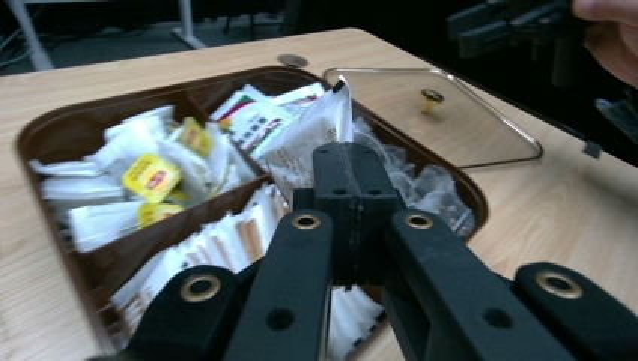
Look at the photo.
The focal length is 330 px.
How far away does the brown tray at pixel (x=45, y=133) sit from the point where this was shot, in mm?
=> 225
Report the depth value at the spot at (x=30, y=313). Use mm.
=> 191
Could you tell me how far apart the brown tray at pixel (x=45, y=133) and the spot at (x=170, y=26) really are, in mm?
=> 2396
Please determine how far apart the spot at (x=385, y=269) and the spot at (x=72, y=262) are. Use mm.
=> 156
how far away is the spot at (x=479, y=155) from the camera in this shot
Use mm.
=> 410
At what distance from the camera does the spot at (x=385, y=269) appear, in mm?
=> 87
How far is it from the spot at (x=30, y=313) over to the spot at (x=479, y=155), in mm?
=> 444
